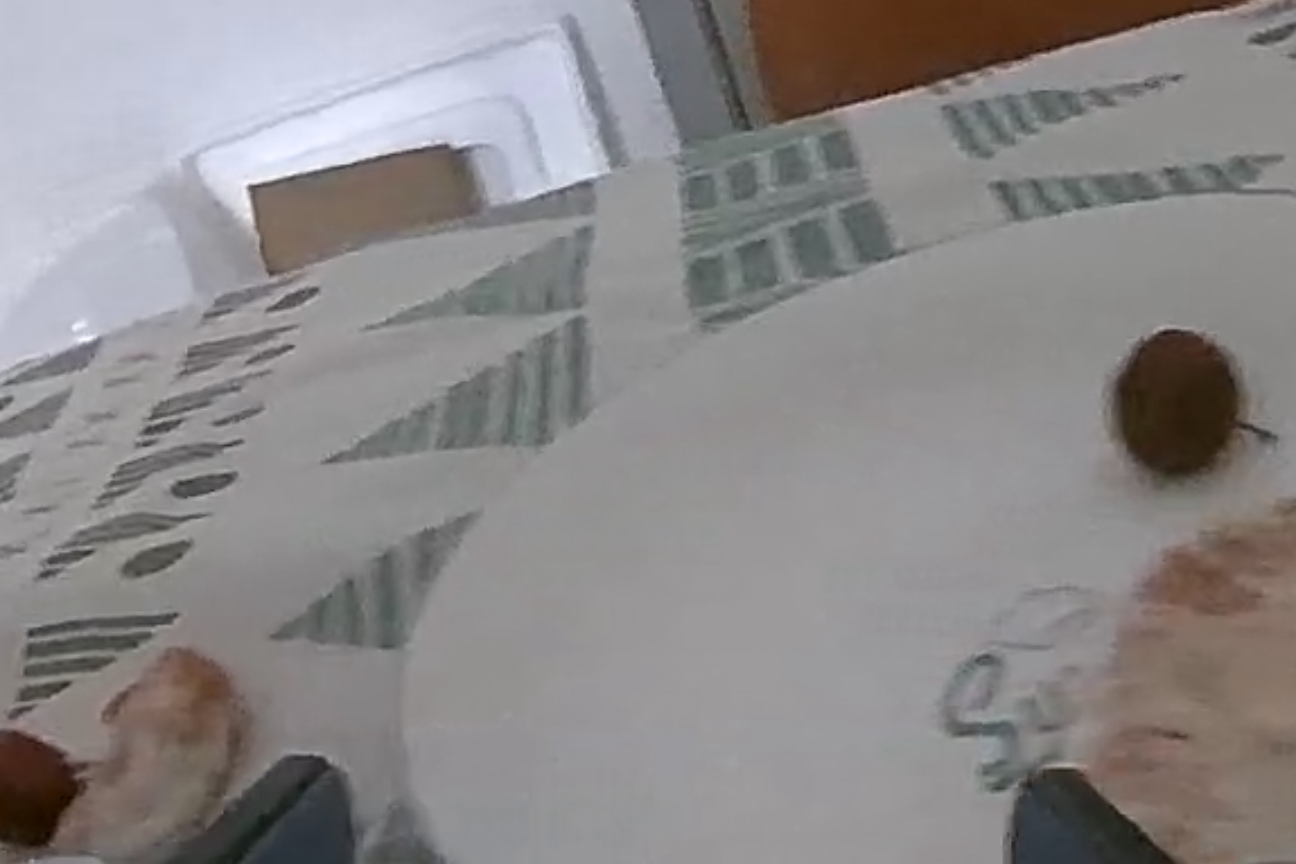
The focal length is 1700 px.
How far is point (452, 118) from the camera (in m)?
1.78
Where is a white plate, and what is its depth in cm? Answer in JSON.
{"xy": [739, 677], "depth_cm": 28.1}
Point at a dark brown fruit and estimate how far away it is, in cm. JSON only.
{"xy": [1179, 402], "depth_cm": 29.2}
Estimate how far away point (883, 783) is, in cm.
25.4
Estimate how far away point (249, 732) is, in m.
0.33
